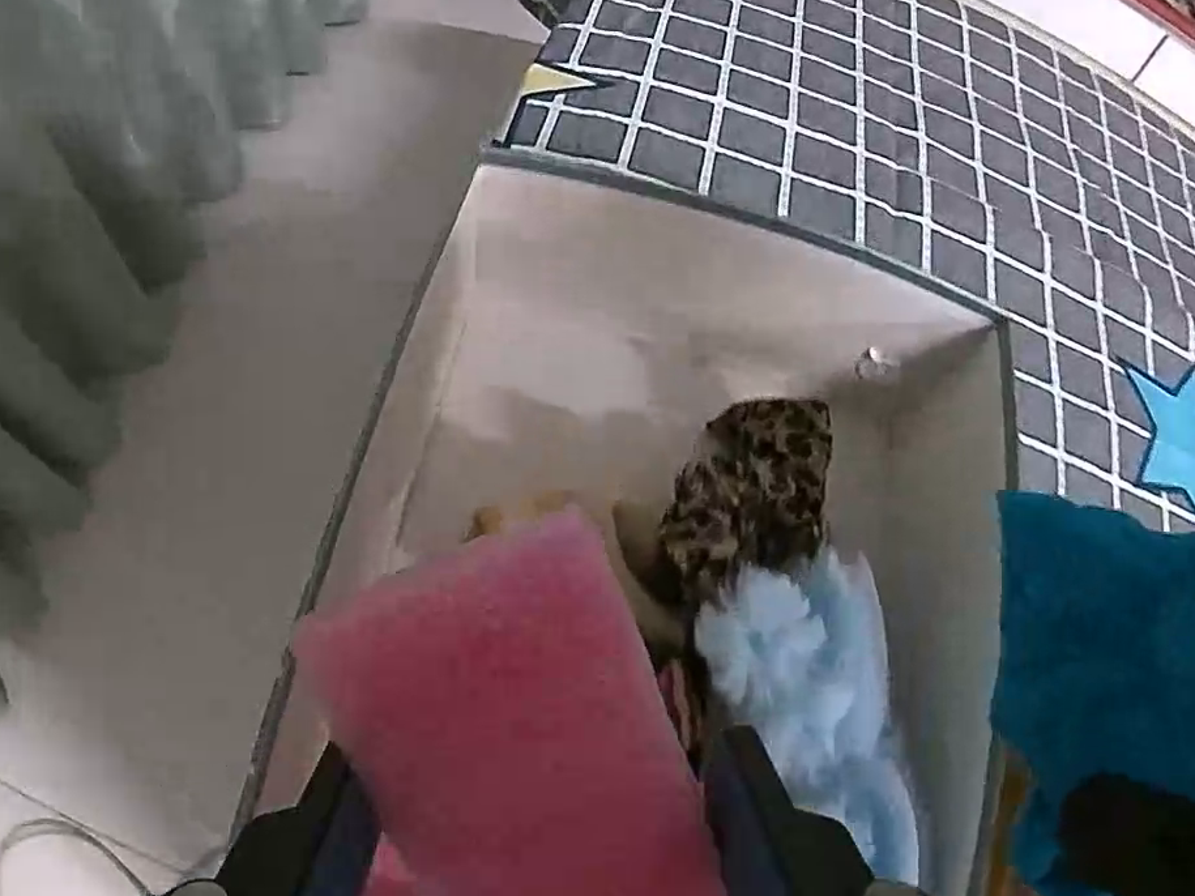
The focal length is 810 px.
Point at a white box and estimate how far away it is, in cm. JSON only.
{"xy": [943, 491], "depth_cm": 27.4}
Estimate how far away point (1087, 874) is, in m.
0.097
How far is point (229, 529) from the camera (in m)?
0.856
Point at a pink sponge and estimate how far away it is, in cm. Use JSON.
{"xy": [512, 766], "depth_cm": 10.4}
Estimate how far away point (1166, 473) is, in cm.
35.0
